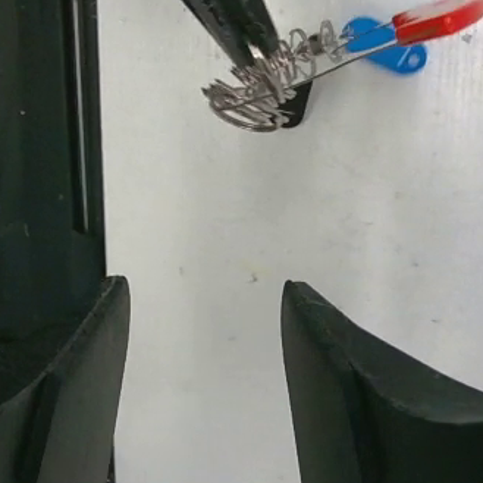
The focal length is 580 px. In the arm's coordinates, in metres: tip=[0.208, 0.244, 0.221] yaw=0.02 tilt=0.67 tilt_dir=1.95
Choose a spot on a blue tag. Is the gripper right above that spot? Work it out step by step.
Blue tag: pixel (402, 60)
Spot straight below the gripper: (307, 165)
Offset right in the picture ≈ 0.052 m
Offset up in the picture ≈ 0.062 m
Picture right, in the arm's axes = (cos(yaw), sin(yaw)) = (cos(0.02), sin(0.02)) = (1.000, 0.020)
Picture up, in the arm's axes = (-sin(yaw), cos(yaw)) = (-0.020, 1.000)
Move = offset right * picture right + offset up * picture up = 0.052 * (1.000, 0.020) + 0.062 * (-0.020, 1.000) = (0.051, 0.063) m
Target = tip + move = (0.208, 0.244) + (0.051, 0.063) = (0.259, 0.307) m
Distance to move = sqrt(0.051^2 + 0.063^2) = 0.081 m
Lined up (within 0.02 m)? 0.081 >= 0.02, so no
